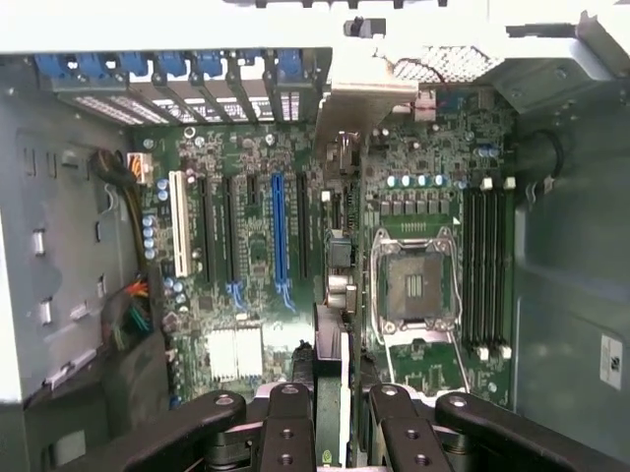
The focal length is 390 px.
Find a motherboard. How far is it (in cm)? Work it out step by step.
Position in the image: (386, 230)
Endpoints: (145, 247), (512, 247)
Size in pixels = 512 − 145 = 367 px
Actual size ≈ 31.6 cm
Depth = focal length × actual size ÷ size in pixels = 390 × 31.6 ÷ 367 = 33.6 cm
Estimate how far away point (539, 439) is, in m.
0.083
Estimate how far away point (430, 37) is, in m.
0.176
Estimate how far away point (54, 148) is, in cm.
22.2
